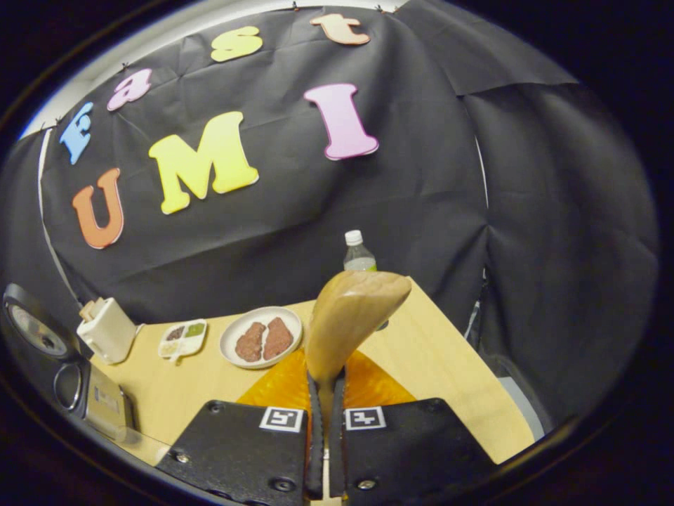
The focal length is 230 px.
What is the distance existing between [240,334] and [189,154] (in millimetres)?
623

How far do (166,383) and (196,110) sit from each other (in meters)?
0.894

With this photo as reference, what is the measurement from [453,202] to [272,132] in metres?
0.623

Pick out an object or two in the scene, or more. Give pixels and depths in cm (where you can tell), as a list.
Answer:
- wooden spoon (349, 317): 8.1 cm
- boxy white chopstick holder (107, 328)
- round white plate (262, 335): 46.2 cm

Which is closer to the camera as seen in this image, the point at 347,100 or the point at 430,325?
the point at 430,325

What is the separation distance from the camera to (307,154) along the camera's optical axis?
58.5cm

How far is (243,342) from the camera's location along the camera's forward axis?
44.1 centimetres

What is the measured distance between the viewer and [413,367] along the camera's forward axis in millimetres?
314

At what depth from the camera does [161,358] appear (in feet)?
1.283

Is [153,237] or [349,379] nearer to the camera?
[349,379]

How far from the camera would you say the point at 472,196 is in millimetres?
656

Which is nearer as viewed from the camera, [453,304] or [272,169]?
[272,169]

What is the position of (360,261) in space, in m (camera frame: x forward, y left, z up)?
(0.397, -0.042, -0.018)

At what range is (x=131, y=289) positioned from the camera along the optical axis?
0.576 meters

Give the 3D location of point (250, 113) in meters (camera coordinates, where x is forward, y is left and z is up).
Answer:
(0.521, 0.255, 0.489)

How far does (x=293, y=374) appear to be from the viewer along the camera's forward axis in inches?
3.85

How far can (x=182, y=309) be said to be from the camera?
0.658m

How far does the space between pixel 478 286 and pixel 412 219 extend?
18.19 inches
